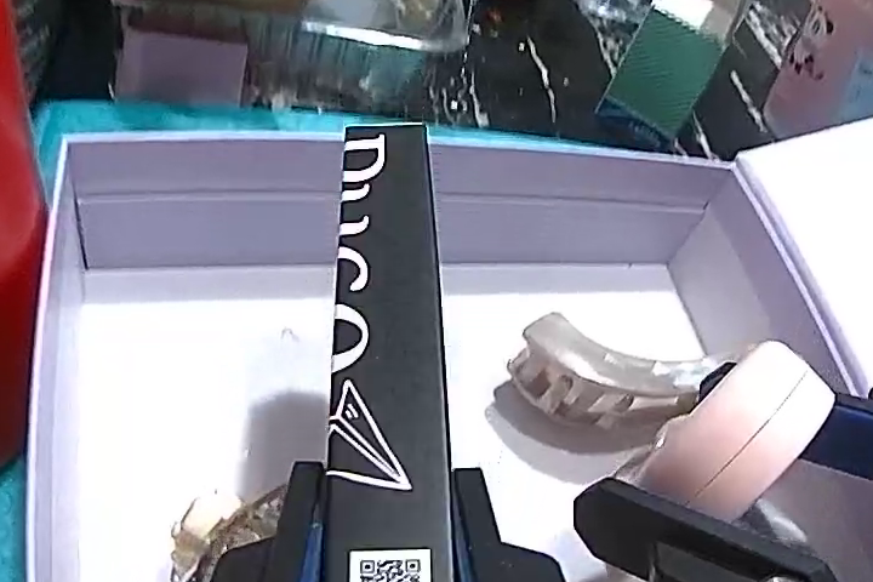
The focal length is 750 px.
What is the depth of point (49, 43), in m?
0.235
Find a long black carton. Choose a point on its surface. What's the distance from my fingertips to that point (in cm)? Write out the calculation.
Where the fingertips would meet: pixel (376, 487), depth ≈ 13.1 cm
Long black carton: pixel (386, 509), depth ≈ 10.2 cm
Forward = object depth - fingertip depth = 10.2 - 13.1 = -2.9 cm
Right of the fingertips ≈ 0.1 cm
Down from the fingertips ≈ -0.4 cm
Total distance = sqrt(forward^2 + right^2 + down^2) = sqrt((-2.9)^2 + 0.1^2 + (-0.4)^2) = 2.9 cm
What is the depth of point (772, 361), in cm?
13.1
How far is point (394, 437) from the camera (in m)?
0.110
